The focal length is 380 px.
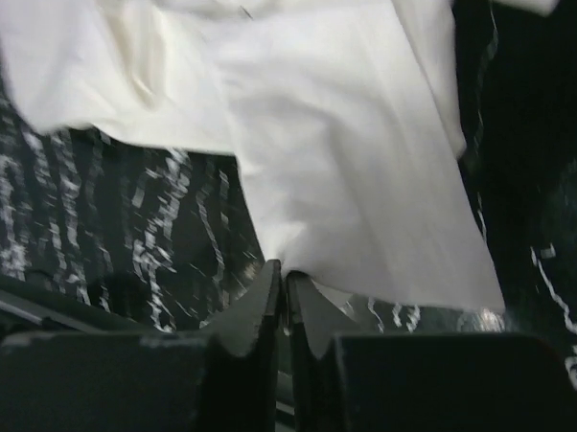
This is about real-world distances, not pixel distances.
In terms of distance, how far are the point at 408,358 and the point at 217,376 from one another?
23 mm

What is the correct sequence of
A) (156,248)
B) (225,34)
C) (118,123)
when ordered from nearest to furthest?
(225,34) → (118,123) → (156,248)

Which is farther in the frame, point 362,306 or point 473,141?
point 362,306

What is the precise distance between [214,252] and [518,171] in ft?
0.713

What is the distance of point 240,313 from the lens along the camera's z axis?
0.091 metres

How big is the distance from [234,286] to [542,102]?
23.3 cm

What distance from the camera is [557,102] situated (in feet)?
0.591

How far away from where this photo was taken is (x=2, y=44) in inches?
13.43

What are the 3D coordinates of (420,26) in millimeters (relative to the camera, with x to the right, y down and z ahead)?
(68, -98, 193)

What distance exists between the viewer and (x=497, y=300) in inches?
7.99

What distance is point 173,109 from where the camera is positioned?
0.289 meters

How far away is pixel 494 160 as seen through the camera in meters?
0.197

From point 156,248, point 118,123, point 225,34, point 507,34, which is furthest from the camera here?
point 156,248

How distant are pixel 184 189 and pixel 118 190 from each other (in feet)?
0.284

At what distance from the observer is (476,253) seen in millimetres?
201

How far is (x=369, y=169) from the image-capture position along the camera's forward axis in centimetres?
20.0

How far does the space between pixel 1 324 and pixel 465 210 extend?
60.3 cm

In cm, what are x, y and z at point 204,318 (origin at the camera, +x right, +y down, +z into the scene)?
(-7.2, 8.8, 32.2)

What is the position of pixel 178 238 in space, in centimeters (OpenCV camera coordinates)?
(-9.5, 1.9, 32.3)

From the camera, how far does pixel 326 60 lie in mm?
211

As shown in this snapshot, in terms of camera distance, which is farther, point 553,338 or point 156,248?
point 156,248

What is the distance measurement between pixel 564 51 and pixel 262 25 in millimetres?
161
